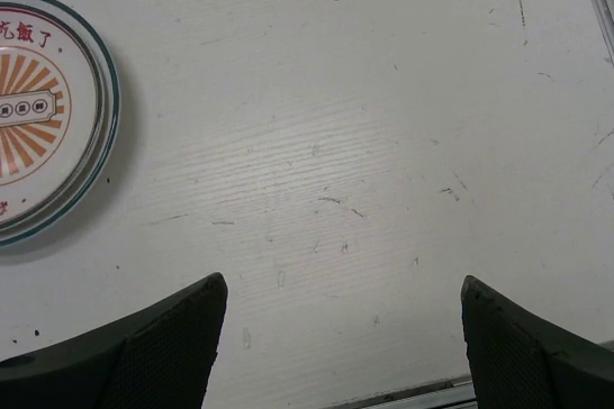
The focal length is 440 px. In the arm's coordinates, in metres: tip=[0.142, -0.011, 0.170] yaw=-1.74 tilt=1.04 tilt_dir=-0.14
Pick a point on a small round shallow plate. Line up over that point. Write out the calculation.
Small round shallow plate: at (59, 75)
Where the gripper would land: (361, 295)
Error right in the picture: about -0.227 m
Error up in the picture: about 0.160 m
Picture right, in the arm's axes = (cos(yaw), sin(yaw)) = (cos(-1.74), sin(-1.74)) = (-0.168, -0.986)
Picture up, in the arm's axes = (-sin(yaw), cos(yaw)) = (0.986, -0.168)
Move = error right * picture right + error up * picture up = -0.227 * (-0.168, -0.986) + 0.160 * (0.986, -0.168) = (0.196, 0.197) m
New position = tip + move = (0.142, -0.011) + (0.196, 0.197) = (0.338, 0.186) m
Length of the move = sqrt(0.196^2 + 0.197^2) = 0.278 m
Lined up before moving (within 0.02 m)? 0.278 >= 0.02, so no
